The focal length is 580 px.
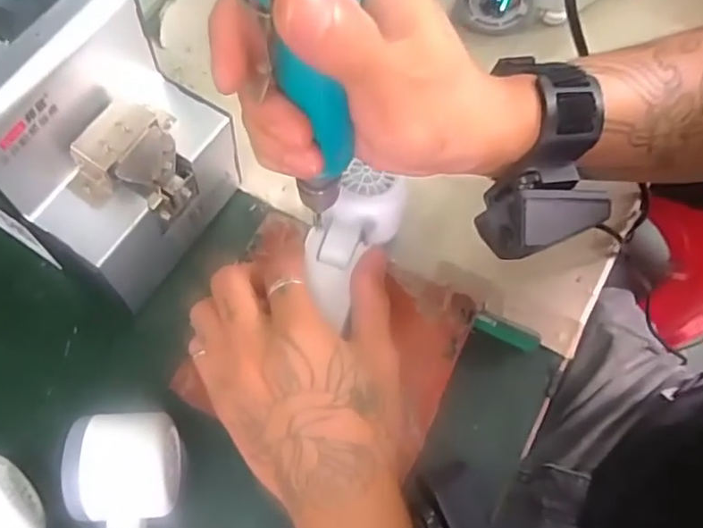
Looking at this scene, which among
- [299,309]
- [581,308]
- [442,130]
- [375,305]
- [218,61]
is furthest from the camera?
[581,308]

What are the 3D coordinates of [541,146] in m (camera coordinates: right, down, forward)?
(0.089, -0.054, 0.292)

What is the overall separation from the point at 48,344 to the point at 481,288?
0.296m

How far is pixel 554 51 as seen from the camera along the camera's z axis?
1.679 feet

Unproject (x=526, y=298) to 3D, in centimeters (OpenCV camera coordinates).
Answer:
(11.7, 2.6, 40.6)

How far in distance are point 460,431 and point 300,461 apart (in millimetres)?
129

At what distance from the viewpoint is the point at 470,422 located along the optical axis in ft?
1.192

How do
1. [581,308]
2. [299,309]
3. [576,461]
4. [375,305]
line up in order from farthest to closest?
1. [576,461]
2. [581,308]
3. [375,305]
4. [299,309]

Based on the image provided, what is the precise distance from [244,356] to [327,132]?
0.364 ft

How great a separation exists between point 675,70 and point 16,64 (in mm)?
327

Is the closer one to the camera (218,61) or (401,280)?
(218,61)

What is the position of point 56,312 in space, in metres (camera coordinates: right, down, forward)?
(-0.203, 0.034, 0.380)

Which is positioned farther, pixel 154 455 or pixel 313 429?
pixel 154 455

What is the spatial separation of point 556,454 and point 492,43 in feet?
1.122

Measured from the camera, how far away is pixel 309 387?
268 millimetres

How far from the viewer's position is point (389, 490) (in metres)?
0.272

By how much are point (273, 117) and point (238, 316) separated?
0.332 ft

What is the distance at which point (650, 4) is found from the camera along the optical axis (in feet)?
1.680

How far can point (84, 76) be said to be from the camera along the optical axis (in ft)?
1.038

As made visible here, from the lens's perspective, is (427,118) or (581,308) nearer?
(427,118)

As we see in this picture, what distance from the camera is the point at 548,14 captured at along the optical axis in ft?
1.623

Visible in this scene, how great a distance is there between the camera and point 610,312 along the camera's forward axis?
556mm

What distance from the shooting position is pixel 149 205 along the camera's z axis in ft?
1.080
